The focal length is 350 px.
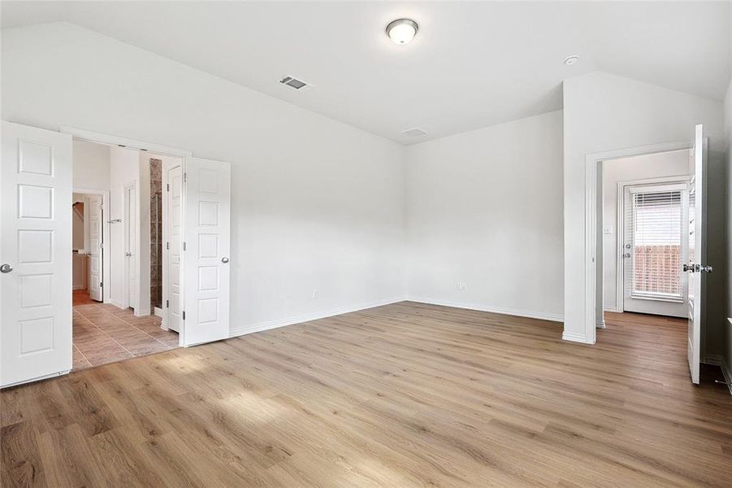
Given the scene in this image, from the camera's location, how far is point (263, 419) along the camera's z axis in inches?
91.6

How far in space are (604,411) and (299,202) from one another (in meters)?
4.23

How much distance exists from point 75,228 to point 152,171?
5.26m

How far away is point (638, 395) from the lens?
106 inches

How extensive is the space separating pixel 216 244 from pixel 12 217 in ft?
5.67

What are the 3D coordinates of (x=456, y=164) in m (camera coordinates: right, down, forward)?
(1.66, -1.46, 6.41)

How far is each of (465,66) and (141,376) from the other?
4514 millimetres

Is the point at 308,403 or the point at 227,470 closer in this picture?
the point at 227,470

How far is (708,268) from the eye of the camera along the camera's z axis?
289 cm

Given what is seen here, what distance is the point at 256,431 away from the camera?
7.14ft

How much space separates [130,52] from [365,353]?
3953 millimetres

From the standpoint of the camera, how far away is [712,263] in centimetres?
353

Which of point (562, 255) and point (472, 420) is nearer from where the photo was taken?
point (472, 420)

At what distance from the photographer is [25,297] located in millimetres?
2871

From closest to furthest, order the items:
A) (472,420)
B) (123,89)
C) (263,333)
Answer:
(472,420) → (123,89) → (263,333)

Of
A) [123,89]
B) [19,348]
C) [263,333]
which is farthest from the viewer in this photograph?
[263,333]

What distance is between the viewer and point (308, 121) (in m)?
5.32

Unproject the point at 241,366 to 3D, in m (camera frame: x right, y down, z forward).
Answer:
(-1.19, 1.17, 3.34)

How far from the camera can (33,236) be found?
2910 mm

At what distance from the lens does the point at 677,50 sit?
3111mm

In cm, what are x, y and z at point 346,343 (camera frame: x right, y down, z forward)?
(-23, 117, 410)

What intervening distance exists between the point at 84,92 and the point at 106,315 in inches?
152

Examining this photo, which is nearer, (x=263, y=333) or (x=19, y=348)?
(x=19, y=348)
